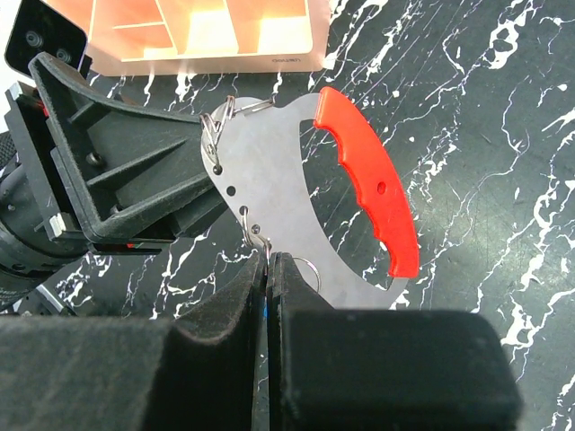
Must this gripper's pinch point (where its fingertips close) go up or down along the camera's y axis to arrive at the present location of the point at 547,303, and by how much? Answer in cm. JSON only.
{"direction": "down", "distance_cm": 5.4}

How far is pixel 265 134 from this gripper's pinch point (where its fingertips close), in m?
0.056

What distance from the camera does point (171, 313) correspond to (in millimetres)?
433

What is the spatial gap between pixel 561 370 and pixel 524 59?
0.265 metres

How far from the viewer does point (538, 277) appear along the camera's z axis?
11.63 inches

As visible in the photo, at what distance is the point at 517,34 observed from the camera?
31.0 cm

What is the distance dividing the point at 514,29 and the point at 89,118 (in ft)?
1.149

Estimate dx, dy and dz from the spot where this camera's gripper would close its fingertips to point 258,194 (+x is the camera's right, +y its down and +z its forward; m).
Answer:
(-0.005, -0.028, 0.011)

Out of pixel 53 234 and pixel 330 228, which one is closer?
pixel 53 234

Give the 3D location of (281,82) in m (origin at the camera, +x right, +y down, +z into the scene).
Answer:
(-0.007, -0.152, 0.392)

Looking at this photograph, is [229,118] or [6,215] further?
[6,215]

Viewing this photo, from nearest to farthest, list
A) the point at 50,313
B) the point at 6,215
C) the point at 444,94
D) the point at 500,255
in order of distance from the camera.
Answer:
1. the point at 6,215
2. the point at 500,255
3. the point at 444,94
4. the point at 50,313

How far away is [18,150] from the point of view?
0.540 ft

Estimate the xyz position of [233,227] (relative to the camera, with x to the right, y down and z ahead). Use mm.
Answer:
(-63, 10, 406)

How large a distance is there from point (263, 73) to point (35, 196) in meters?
0.301

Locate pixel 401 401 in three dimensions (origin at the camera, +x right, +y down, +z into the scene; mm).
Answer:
(9, 15, 29)

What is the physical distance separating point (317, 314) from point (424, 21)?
386mm

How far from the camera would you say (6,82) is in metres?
0.191

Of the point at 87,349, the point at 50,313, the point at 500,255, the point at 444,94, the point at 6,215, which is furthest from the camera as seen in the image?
the point at 50,313

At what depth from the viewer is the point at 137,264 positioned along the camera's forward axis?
1.499 ft

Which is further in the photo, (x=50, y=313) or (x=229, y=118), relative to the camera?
(x=50, y=313)

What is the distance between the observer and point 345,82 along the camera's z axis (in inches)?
14.37

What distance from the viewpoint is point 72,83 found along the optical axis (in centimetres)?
16.4

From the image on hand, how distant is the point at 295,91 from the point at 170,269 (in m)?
0.260

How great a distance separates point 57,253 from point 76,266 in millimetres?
355

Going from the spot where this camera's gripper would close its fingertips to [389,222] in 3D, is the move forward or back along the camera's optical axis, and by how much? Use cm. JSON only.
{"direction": "forward", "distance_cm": 2.8}

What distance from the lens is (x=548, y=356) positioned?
290 millimetres
